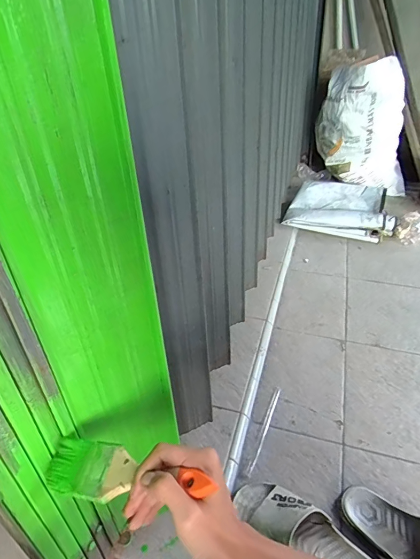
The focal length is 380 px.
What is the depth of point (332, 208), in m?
1.399
